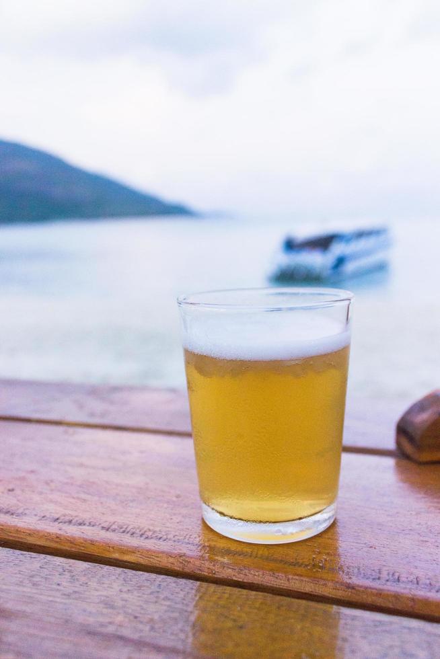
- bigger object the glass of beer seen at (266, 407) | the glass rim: The glass of beer.
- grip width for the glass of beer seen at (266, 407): 2.5 inches.
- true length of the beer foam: 2.8 inches.
